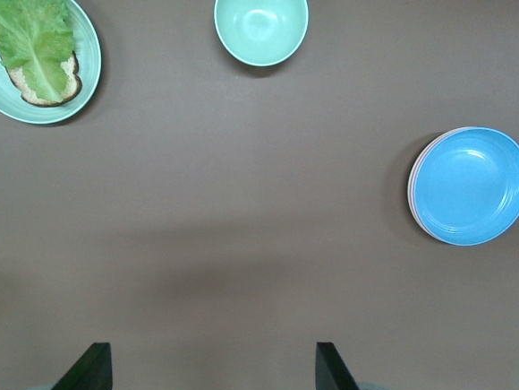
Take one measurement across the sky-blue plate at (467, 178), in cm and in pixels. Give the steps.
Physical size ≈ 20.1 cm
Opposite edges: (466, 128), (466, 245)
Size in the image = 245 - 128 = 117 px
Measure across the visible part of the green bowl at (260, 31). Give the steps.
Physical size ≈ 12.8 cm
Opposite edges: (217, 33), (305, 33)
Size in the image = 305 - 217 = 88 px
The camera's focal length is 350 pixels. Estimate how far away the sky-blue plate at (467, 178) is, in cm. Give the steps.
Distance = focal length · physical size / size in the image = 350 · 20.1 / 117 = 60.1 cm
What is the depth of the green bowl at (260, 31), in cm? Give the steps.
Distance = focal length · physical size / size in the image = 350 · 12.8 / 88 = 50.9 cm
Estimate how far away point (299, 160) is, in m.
0.584
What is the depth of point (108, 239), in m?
0.594
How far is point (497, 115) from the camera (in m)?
0.585
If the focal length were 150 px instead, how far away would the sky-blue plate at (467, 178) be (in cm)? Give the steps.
Distance = focal length · physical size / size in the image = 150 · 20.1 / 117 = 25.8 cm
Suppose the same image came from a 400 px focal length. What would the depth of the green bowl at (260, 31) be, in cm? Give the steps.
Distance = focal length · physical size / size in the image = 400 · 12.8 / 88 = 58.2 cm
